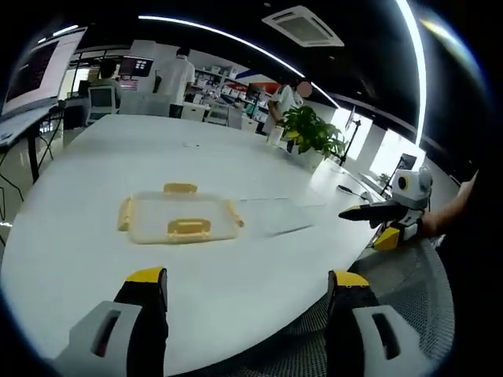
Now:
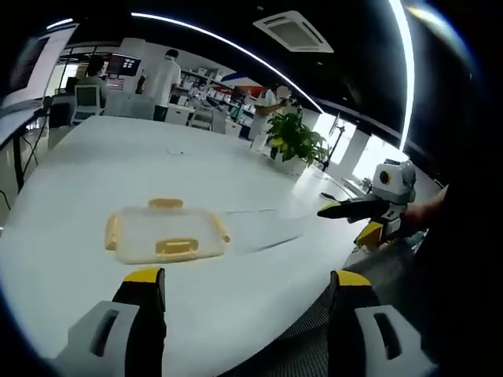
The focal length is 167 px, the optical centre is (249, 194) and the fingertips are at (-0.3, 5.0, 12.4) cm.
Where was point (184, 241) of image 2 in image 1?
[196, 221]
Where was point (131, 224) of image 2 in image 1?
[145, 208]
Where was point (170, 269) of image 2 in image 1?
[179, 252]
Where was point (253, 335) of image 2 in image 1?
[261, 323]
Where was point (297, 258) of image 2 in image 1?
[312, 246]
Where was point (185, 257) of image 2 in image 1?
[197, 238]
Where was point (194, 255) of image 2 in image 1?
[206, 237]
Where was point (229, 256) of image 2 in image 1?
[243, 240]
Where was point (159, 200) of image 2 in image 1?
[174, 185]
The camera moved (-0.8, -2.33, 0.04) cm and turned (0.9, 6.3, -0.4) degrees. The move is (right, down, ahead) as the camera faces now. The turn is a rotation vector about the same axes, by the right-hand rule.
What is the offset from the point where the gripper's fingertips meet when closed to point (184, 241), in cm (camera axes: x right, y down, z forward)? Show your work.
Same point in image 1: (196, 221)
Lens distortion: too large to triangulate
Estimated depth ~ 20.1 cm
Right of the camera ~ -8.5 cm
Down from the camera ~ 6.2 cm
Offset = (right, down, depth) - fingertips = (-8.5, 6.2, 20.1) - (-0.3, 5.0, 12.4) = (-8.2, 1.2, 7.7) cm
Would closing now pinch that exact spot? no
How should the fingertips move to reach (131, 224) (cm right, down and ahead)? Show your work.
Same point in image 1: (145, 208)
Lens distortion: too large to triangulate
Estimated depth ~ 21.4 cm
Right of the camera ~ -18.7 cm
Down from the camera ~ 4.9 cm
Offset = (right, down, depth) - fingertips = (-18.7, 4.9, 21.4) - (-0.3, 5.0, 12.4) = (-18.4, -0.1, 9.0) cm
Would closing now pinch that exact spot? no
